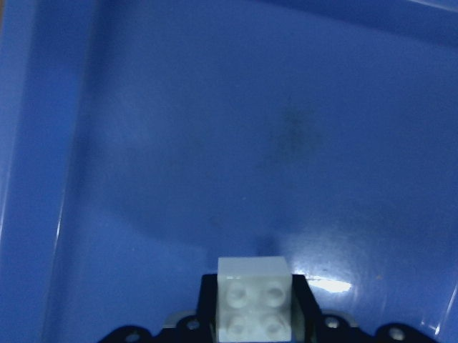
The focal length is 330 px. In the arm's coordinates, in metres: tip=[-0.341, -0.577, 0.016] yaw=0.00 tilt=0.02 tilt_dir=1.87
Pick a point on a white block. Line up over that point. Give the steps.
White block: at (253, 312)
Where the gripper would land: (256, 291)
Error right in the picture ≈ -0.003 m
Error up in the picture ≈ 0.000 m
Picture right, in the arm's axes = (cos(yaw), sin(yaw)) = (cos(0.00), sin(0.00)) = (1.000, 0.000)
Picture up, in the arm's axes = (-sin(yaw), cos(yaw)) = (0.000, 1.000)
Move = error right · picture right + error up · picture up = -0.003 · (1.000, 0.000) + 0.000 · (0.000, 1.000) = (-0.003, 0.000) m
Goal = tip + move = (-0.341, -0.577) + (-0.003, 0.000) = (-0.344, -0.577) m
Length of the move = √((-0.003)² + 0.000²) = 0.003 m
Lined up to begin with (within 0.02 m)? 0.003 < 0.02, so yes
